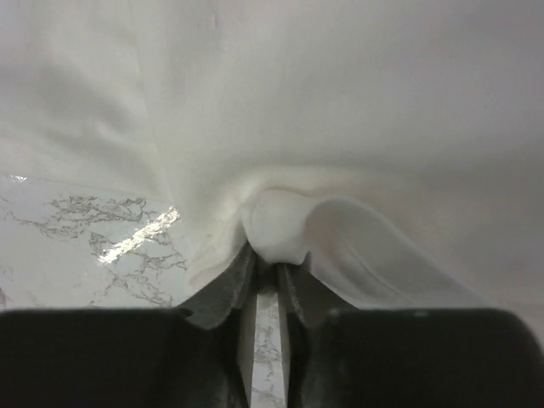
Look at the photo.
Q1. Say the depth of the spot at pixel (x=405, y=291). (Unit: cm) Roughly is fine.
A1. 16 cm

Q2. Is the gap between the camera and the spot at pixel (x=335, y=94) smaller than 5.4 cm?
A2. no

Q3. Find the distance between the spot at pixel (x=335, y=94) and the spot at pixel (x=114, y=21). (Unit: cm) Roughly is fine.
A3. 9 cm

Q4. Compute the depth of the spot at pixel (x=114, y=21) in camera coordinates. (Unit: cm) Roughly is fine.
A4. 13 cm

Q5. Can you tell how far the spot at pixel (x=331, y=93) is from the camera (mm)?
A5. 129 mm

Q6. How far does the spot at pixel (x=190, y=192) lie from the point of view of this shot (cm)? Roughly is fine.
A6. 16 cm

